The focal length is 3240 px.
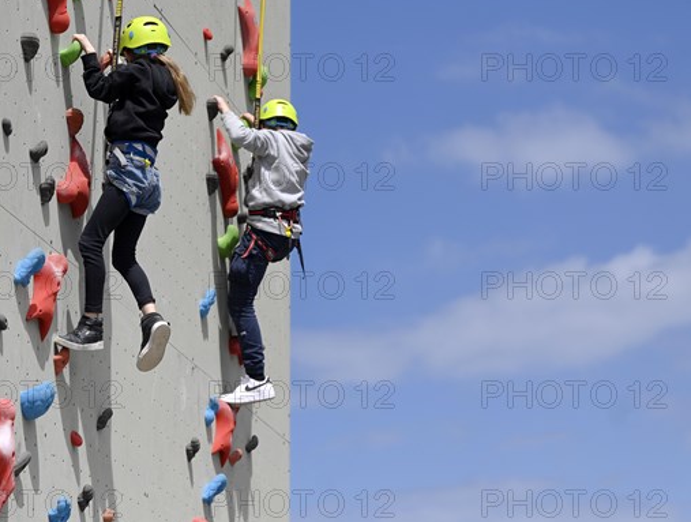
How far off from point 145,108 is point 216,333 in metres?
4.42

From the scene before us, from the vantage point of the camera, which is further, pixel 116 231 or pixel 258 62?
pixel 258 62

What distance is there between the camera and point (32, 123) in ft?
43.6

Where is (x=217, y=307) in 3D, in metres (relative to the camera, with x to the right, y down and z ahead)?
(-0.73, 0.26, 18.37)

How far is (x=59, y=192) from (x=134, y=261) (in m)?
0.67

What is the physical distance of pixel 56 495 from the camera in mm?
13623

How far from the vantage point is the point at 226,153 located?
1829 cm

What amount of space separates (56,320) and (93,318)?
17 cm

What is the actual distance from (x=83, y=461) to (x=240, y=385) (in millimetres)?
3104

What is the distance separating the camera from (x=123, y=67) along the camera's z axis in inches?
543

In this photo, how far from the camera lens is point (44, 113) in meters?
13.6

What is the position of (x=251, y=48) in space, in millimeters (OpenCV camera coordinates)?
(-578, -1307, 19900)

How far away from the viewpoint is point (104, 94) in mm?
13684

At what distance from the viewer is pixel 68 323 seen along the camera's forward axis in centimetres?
1398

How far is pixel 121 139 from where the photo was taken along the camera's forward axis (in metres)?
14.0

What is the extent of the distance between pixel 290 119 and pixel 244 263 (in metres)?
0.81

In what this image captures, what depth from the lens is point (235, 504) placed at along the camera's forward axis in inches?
762

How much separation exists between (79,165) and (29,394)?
5.14ft

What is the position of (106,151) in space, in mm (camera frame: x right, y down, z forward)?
(-1062, -486, 14424)

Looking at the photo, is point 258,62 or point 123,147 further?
point 258,62
